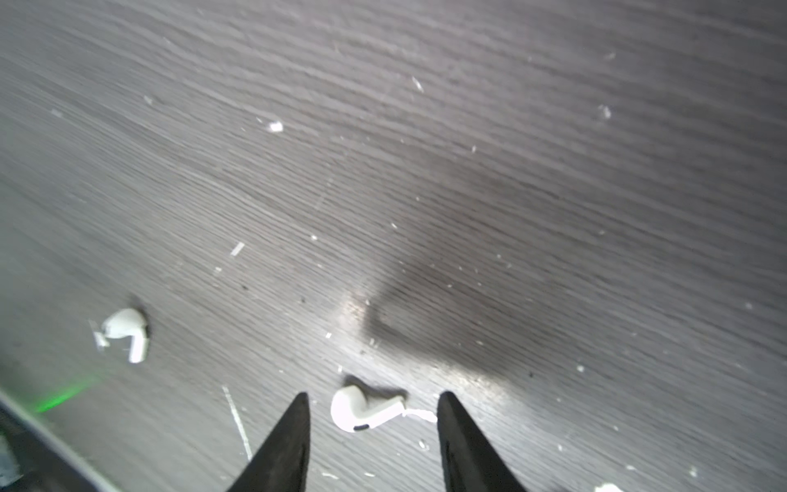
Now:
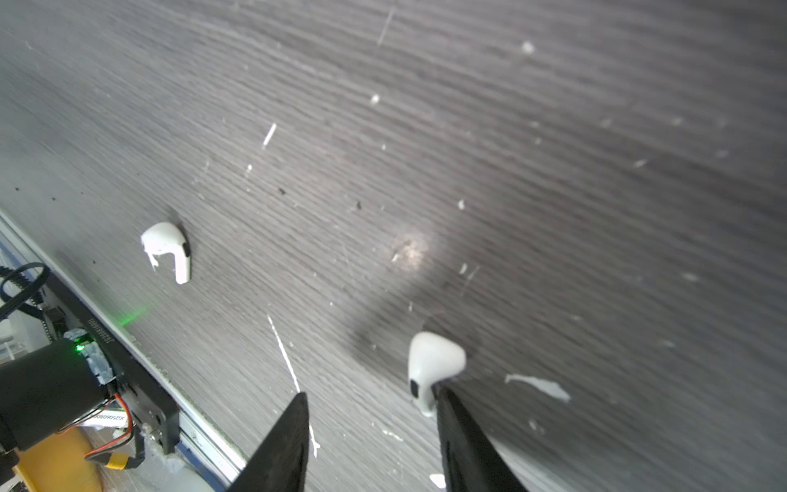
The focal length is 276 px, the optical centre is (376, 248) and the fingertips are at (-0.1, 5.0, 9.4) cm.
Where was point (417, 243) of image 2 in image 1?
[343, 325]
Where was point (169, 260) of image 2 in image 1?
[125, 341]
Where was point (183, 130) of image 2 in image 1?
[159, 236]
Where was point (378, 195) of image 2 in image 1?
[316, 294]
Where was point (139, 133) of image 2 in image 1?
[110, 233]
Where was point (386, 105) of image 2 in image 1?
[321, 242]
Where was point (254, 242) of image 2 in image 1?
[217, 325]
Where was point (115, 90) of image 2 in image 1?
[92, 199]
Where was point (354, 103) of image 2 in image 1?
[300, 238]
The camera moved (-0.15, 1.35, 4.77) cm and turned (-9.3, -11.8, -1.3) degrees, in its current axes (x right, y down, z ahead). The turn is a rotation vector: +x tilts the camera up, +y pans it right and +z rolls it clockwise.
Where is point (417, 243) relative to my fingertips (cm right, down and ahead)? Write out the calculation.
Match in image 1: (343, 325)
Lens distortion: small, but non-square pixels can throw off triangulation
Depth ≈ 8.3 cm
Right of the camera = (x - centre x) × depth / focal length = (417 - 376) × 8.3 / 276 = 1.2 cm
Down from the camera = (y - centre y) × depth / focal length = (243 - 248) × 8.3 / 276 = -0.2 cm
From the fingertips = (right, down, depth) - fingertips = (1.2, -0.2, 8.3) - (-0.1, 5.0, 9.4) = (1.3, -5.2, -1.1) cm
Is that point where the fingertips would close? no
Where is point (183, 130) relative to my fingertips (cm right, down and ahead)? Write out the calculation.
Match in image 1: (159, 236)
Lens distortion: small, but non-square pixels can throw off triangulation
Depth ≈ 11.7 cm
Right of the camera ≈ -8.1 cm
Down from the camera ≈ -4.7 cm
From the fingertips = (right, down, depth) - fingertips = (-8.1, -4.7, 11.7) - (-0.1, 5.0, 9.4) = (-8.0, -9.7, 2.3) cm
Is that point where the fingertips would close? no
